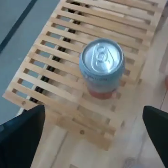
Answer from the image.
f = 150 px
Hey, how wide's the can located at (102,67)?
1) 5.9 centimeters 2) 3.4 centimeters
1)
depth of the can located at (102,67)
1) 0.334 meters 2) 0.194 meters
2)
